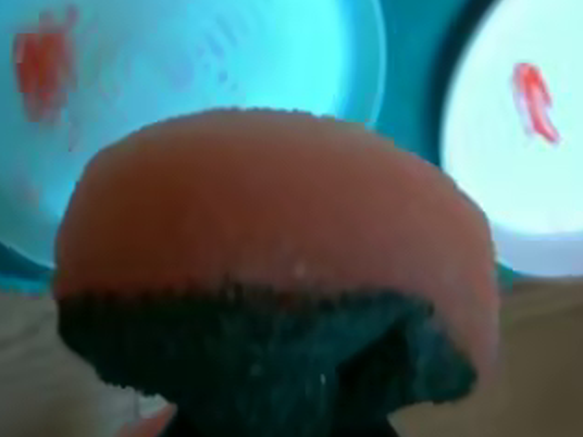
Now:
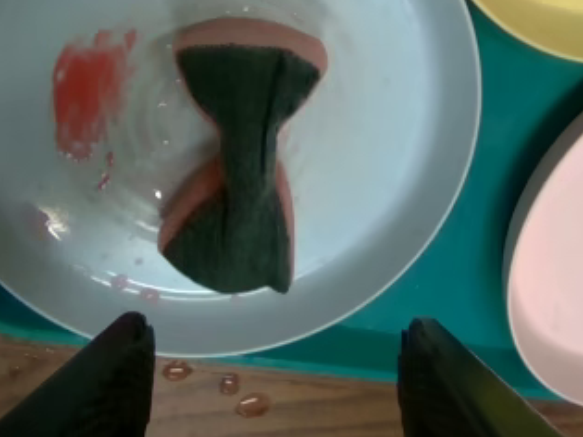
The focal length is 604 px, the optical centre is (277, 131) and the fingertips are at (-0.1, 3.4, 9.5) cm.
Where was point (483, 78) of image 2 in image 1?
[382, 0]
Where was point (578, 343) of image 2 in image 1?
[530, 225]
